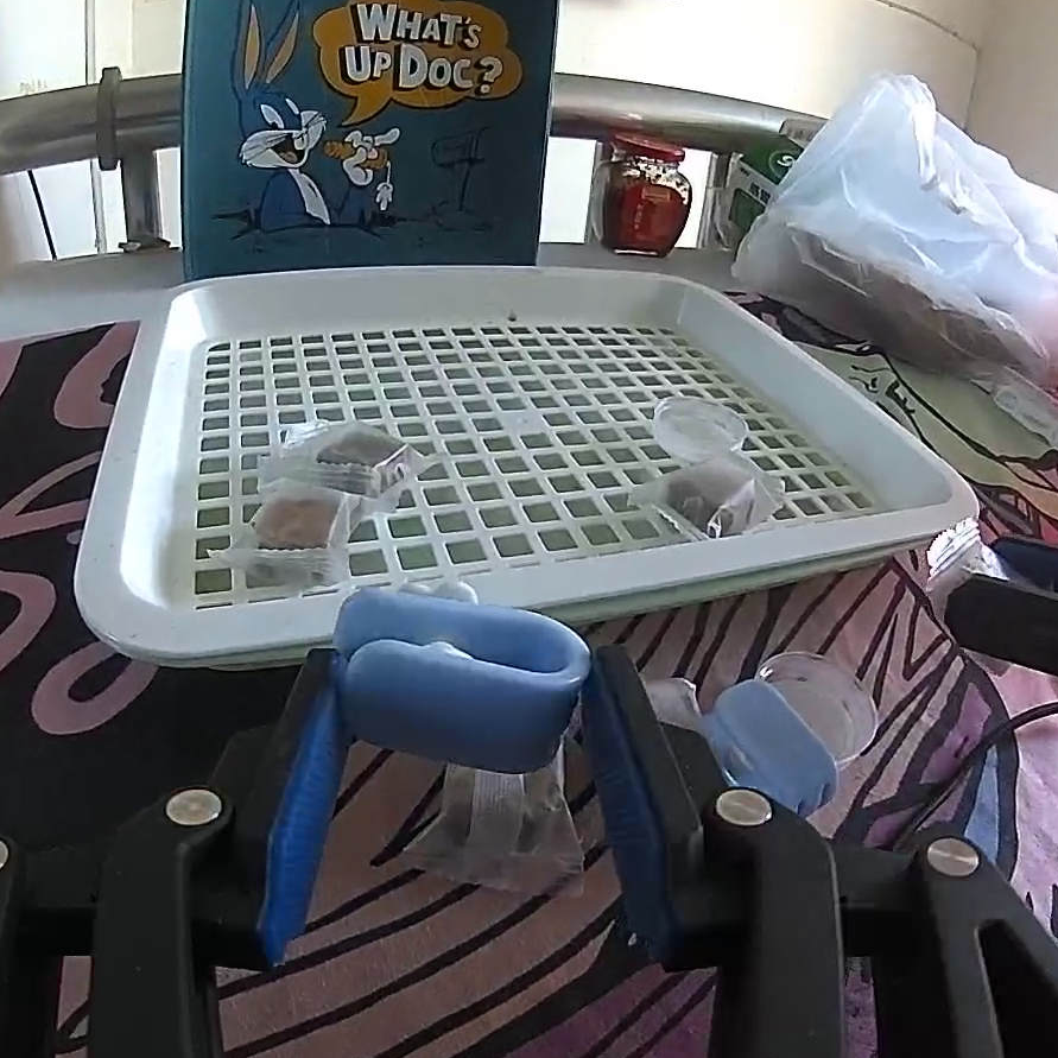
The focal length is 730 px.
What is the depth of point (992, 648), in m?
0.14
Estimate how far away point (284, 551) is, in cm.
19.8
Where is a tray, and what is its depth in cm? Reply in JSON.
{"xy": [525, 384], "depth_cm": 33.6}
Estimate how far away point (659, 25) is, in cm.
153.1
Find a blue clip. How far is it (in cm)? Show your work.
Pixel: (458, 683)
Endpoints: (340, 659), (575, 704)
Size in the image = √((575 − 340)² + (704 − 659)²) = 239 px
Actual size ≈ 3.8 cm
Depth = focal length × actual size / size in the image = 730 × 3.8 / 239 = 11.6 cm
